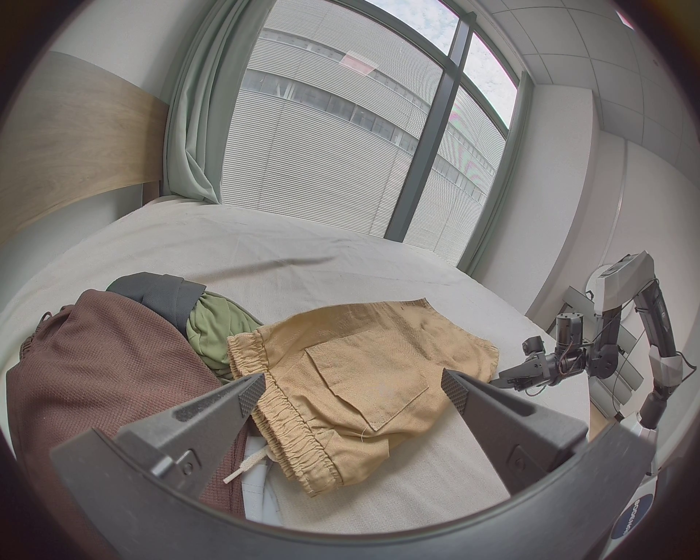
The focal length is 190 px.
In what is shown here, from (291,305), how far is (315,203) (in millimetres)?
975

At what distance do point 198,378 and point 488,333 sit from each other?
66.9 centimetres

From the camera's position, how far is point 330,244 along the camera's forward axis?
76.3cm

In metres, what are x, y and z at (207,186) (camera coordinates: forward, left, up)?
(0.731, 0.694, 0.462)

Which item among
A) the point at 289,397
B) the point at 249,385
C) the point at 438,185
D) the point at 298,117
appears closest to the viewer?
the point at 249,385

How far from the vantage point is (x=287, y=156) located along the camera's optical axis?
91.7cm

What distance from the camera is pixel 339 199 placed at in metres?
1.195

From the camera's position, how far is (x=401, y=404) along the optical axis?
0.560 ft

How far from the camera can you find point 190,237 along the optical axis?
16.18 inches

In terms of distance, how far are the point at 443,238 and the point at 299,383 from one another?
189.0cm

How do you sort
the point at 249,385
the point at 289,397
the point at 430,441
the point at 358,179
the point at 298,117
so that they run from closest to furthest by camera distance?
1. the point at 249,385
2. the point at 289,397
3. the point at 430,441
4. the point at 298,117
5. the point at 358,179

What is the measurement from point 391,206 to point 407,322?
1254 mm

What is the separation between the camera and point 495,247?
161.7 cm

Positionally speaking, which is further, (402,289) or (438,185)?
(438,185)

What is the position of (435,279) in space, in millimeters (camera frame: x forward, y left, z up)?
(805, -391, 6)

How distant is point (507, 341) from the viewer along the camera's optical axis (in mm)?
474

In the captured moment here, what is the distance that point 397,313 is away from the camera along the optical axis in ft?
1.196

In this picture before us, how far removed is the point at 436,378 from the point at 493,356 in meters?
0.235

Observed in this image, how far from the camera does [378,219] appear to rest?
4.635 feet

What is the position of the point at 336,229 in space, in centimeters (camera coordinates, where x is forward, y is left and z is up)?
(107.7, 7.7, 29.7)

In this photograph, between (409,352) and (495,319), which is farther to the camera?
(495,319)

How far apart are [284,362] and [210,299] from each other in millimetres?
149

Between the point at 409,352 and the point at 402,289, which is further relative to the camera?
the point at 402,289
